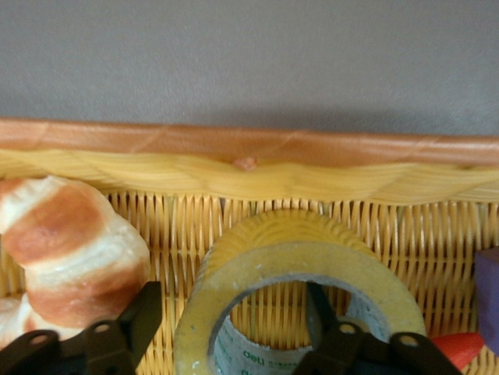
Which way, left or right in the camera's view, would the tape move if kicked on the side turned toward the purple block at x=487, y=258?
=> left
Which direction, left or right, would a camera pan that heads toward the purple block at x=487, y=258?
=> right
